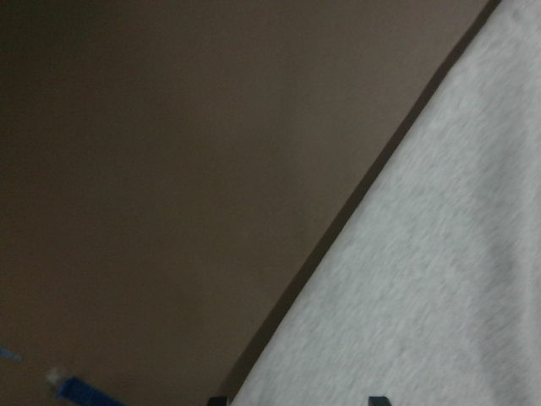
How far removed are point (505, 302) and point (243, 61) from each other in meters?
0.21

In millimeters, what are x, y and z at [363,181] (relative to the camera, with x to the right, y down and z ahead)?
(50, -13, 212)

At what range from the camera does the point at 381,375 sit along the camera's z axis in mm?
224

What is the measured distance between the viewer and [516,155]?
230 mm

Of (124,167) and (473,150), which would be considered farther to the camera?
(473,150)

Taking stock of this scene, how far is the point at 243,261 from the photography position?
0.19m

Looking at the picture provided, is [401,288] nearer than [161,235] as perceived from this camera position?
No

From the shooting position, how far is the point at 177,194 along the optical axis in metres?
0.18

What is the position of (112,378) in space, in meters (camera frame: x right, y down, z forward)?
(-0.074, 0.081, 0.183)

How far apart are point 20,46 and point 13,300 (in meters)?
0.11

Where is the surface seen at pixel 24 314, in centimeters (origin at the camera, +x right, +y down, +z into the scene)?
(-10.8, 4.8, 17.2)

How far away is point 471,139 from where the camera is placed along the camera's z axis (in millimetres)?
222

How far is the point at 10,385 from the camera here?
17.2 cm

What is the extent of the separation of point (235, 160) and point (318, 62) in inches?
2.65

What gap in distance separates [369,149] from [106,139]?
13.2 cm

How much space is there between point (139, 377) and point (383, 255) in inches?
5.53

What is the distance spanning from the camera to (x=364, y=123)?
21.1 centimetres

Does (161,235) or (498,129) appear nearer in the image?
(161,235)

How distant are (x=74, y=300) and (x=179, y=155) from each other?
8.1cm

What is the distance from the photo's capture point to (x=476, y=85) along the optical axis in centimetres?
22.2

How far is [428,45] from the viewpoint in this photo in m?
0.22
